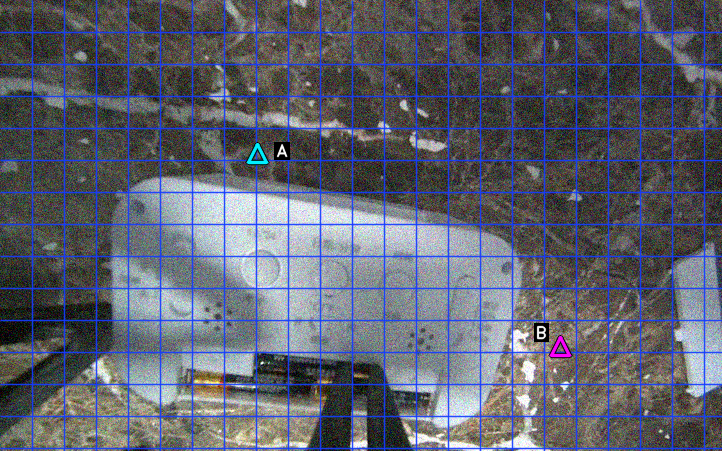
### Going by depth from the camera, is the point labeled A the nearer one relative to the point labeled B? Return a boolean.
true

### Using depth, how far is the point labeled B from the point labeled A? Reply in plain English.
I'd say 20.0 centimetres.

